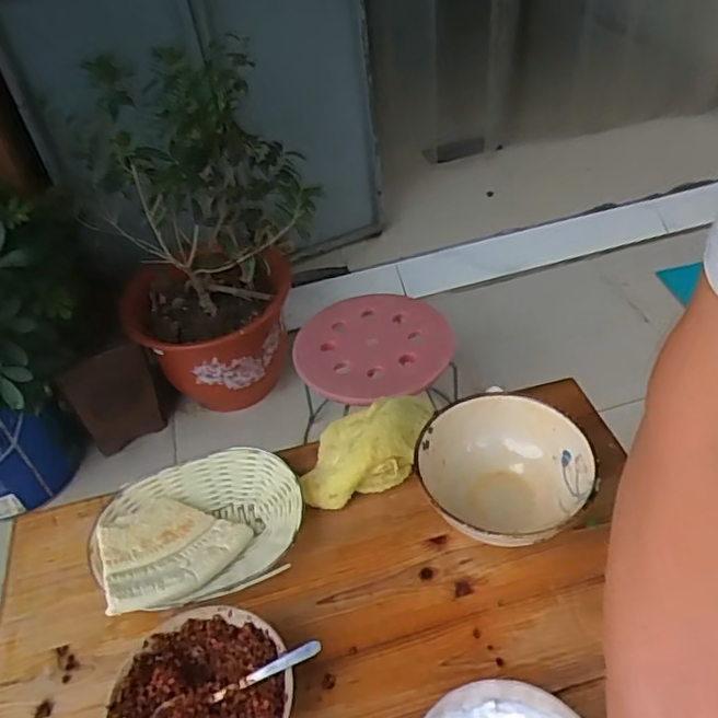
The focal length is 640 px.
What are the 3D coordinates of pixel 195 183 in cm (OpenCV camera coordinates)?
(-28.9, -31.0, 113.6)

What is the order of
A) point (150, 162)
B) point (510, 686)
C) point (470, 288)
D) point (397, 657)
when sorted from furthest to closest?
point (470, 288)
point (150, 162)
point (397, 657)
point (510, 686)

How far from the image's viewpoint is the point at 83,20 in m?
1.404

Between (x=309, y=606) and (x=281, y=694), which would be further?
(x=309, y=606)

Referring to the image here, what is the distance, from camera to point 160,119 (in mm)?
1161

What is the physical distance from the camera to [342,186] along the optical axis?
1718mm

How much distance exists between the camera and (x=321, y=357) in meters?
1.221

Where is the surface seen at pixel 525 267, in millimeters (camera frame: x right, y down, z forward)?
(456, -250, 1759)

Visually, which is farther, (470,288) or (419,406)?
(470,288)

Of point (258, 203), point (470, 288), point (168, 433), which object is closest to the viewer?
point (258, 203)

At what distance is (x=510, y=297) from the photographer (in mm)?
1741

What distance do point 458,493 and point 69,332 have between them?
1024 millimetres

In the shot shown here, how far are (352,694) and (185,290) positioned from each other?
121.8 centimetres

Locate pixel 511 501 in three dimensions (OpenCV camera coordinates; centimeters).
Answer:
(15.6, 14.6, 65.6)

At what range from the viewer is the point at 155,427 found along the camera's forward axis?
1.489 meters

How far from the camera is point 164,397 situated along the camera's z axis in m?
1.497

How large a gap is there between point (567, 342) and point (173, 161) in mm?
1094

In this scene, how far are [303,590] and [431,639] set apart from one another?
0.129 metres

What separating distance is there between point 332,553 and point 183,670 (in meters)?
0.176

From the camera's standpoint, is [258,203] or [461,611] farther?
[258,203]

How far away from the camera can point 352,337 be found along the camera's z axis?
4.160 ft

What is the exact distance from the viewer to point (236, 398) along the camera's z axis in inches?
59.94

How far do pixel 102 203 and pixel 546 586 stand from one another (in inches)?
40.49
